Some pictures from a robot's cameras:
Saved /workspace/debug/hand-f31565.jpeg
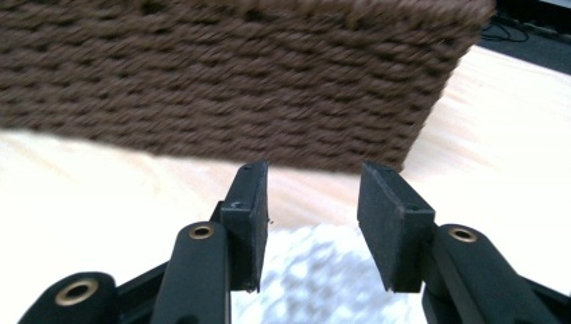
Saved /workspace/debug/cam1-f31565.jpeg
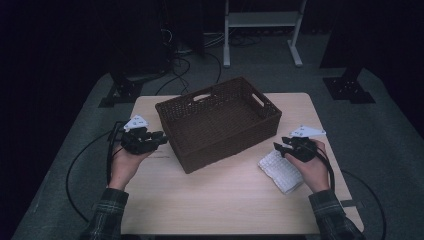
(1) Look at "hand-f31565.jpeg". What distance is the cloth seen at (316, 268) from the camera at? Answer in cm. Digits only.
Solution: 14.3
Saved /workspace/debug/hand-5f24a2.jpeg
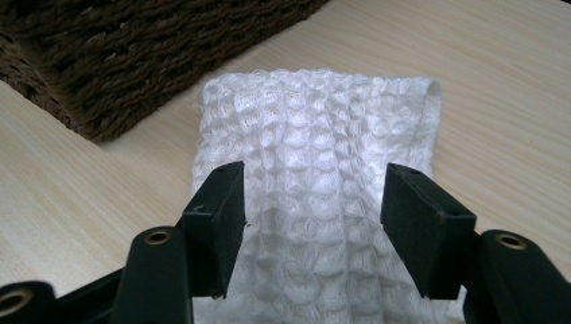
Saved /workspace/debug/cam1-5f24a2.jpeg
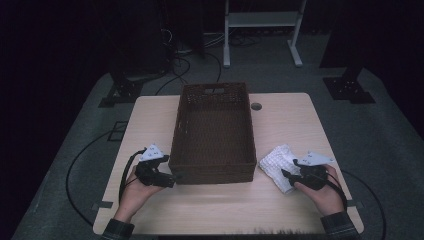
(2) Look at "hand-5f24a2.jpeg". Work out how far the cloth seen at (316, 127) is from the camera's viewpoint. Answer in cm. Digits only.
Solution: 13.3
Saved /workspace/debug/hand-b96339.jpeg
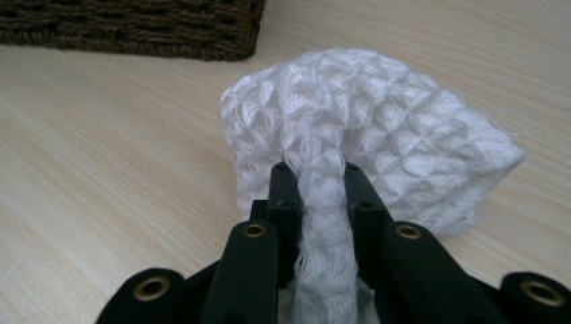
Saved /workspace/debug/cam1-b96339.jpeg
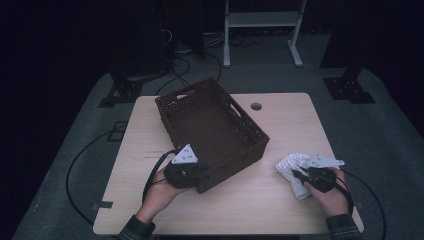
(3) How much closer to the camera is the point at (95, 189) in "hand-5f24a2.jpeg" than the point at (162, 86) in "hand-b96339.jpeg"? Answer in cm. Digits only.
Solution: 3.4
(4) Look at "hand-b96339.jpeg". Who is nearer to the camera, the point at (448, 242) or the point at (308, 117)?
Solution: point at (308, 117)
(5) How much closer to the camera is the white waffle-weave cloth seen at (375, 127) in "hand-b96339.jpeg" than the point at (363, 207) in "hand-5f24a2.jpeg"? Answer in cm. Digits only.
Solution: 2.1
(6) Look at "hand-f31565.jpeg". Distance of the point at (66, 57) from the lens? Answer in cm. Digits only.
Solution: 17.8
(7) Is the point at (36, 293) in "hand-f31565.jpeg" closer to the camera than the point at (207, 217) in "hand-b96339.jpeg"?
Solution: No.
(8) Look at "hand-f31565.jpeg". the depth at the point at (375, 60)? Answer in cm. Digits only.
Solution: 15.7
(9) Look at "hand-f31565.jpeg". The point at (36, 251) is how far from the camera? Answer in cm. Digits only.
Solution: 17.9
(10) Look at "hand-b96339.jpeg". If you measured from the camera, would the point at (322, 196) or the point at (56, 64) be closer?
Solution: point at (322, 196)
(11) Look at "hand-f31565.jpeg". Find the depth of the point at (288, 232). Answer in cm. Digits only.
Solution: 15.1
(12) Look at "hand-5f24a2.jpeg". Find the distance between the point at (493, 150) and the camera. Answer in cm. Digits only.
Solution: 19.4
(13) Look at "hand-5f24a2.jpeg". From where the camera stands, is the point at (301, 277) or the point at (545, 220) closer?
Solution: point at (301, 277)
